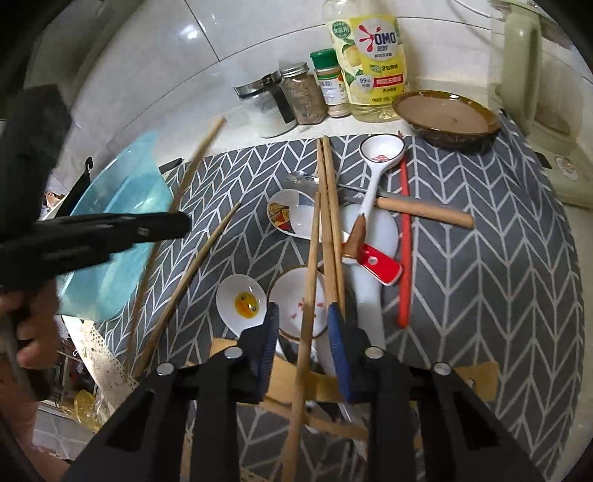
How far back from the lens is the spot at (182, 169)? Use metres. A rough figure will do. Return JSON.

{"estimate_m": 0.37}

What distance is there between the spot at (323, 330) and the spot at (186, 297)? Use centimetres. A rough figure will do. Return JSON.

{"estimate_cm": 15}

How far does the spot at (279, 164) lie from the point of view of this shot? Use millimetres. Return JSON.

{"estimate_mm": 280}

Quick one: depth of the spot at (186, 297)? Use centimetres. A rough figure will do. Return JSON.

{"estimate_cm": 21}

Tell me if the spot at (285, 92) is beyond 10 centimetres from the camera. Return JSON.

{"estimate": true}

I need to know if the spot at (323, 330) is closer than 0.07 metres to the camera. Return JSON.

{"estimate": false}

